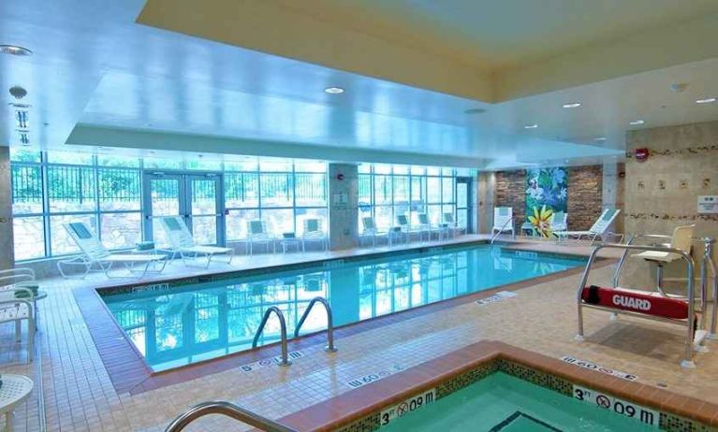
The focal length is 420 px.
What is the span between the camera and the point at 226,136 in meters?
7.64

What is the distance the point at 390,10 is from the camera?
2.78 metres

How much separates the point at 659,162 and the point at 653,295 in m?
2.98

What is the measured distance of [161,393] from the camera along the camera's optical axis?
288 cm

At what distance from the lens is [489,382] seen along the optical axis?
3.38m

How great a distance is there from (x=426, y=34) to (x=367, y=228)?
881 cm

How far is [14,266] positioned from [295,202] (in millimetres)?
6338

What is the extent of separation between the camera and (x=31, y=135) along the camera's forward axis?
18.0 feet

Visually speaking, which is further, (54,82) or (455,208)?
(455,208)

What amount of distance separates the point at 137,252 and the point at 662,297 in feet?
28.4

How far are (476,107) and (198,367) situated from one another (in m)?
3.55

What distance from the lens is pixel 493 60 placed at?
12.4ft

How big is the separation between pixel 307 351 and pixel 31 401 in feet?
6.29

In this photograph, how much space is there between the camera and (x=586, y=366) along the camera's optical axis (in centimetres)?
319

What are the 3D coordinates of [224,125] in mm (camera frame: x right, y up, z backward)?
(-2049, 1373, -6387)

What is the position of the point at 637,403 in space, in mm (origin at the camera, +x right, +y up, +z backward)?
(1792, -1206, -2699)

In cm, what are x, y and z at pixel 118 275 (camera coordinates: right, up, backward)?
(-431, -107, -753)

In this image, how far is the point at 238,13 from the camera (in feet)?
8.44

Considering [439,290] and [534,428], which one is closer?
[534,428]

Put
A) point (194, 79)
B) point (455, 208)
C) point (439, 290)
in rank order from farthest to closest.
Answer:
point (455, 208) → point (439, 290) → point (194, 79)

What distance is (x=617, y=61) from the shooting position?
3291mm

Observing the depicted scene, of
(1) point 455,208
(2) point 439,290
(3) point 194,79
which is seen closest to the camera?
(3) point 194,79
